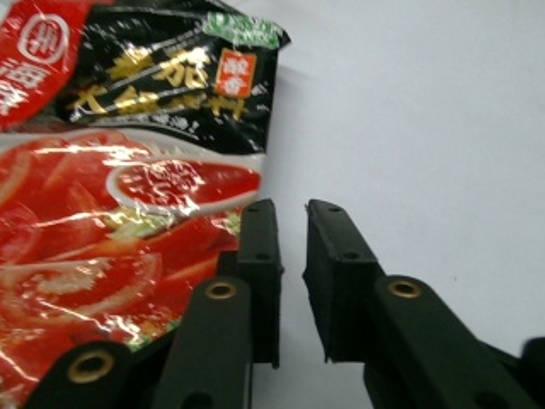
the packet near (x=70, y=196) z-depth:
10.0 cm
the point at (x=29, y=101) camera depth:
15.0 cm
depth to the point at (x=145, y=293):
8.7 cm
